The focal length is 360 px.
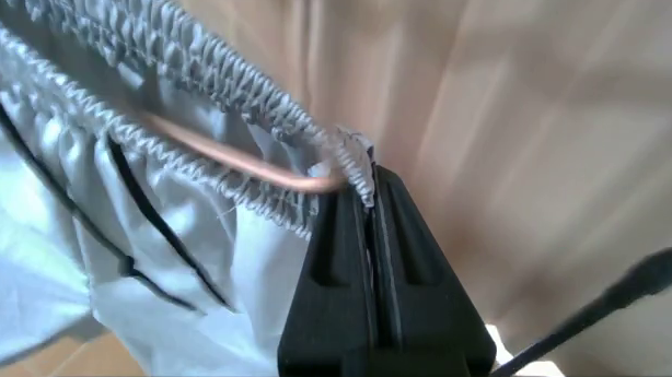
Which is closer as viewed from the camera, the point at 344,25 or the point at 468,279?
the point at 344,25

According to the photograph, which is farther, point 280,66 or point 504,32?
point 280,66

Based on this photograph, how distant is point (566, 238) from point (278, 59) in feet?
2.447

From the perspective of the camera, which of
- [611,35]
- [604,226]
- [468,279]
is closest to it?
[611,35]

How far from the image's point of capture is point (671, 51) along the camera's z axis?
1.603ft

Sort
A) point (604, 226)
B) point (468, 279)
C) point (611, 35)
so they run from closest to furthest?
point (611, 35)
point (604, 226)
point (468, 279)

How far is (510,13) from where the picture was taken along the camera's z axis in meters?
0.541

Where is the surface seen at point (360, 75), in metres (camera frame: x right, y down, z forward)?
(0.051, -0.229, 0.727)

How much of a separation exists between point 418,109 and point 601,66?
0.986 ft

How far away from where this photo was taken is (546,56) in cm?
56.3

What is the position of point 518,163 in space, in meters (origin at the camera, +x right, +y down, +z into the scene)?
(0.367, -0.051, 0.715)

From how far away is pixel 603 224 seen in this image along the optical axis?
2.308 ft

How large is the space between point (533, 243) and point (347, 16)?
25.78 inches

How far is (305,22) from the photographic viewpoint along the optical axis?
70.9 centimetres

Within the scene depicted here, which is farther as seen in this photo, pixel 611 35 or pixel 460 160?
pixel 460 160

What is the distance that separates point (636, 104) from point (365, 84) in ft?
1.499

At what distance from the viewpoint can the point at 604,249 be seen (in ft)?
2.431

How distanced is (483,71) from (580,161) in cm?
25.3

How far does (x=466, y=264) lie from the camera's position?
1024 millimetres

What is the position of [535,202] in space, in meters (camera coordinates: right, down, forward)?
(0.431, 0.031, 0.765)

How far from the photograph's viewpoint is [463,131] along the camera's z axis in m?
0.714

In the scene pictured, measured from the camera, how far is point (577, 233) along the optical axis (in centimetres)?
75.0

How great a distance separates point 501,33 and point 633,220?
1.447 ft
